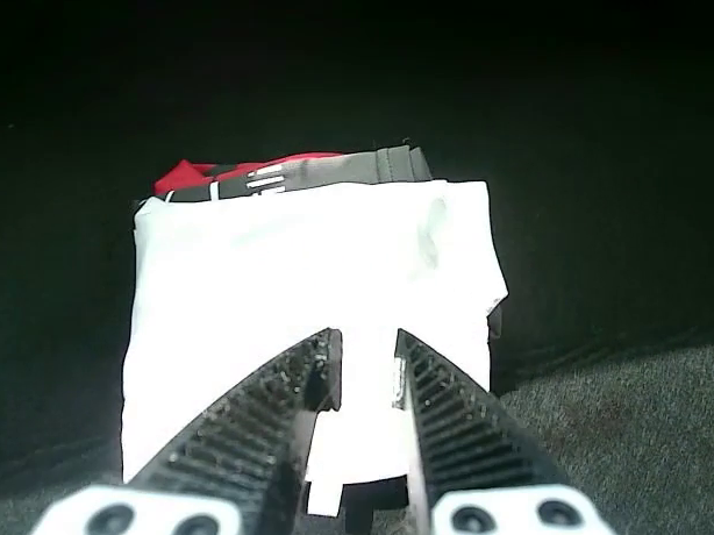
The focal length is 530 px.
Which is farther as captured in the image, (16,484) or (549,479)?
(16,484)

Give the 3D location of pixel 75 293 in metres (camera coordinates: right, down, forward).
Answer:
(-0.161, 0.015, 0.302)

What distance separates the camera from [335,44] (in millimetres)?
355

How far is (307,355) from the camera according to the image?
127 mm

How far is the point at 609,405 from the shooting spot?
33.2cm

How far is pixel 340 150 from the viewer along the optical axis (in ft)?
1.118

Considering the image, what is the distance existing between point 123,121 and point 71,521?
30.2cm

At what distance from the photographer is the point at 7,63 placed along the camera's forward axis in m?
0.323

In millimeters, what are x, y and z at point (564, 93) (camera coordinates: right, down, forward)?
(146, -122, 372)

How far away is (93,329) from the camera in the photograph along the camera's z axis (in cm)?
30.0

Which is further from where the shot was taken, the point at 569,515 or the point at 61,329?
the point at 61,329

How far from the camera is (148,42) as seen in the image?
1.107 feet

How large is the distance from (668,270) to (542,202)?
95 mm

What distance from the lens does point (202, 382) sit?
0.241 m

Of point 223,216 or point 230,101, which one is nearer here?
point 223,216

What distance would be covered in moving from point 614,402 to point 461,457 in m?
0.284

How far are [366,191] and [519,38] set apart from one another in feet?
0.682
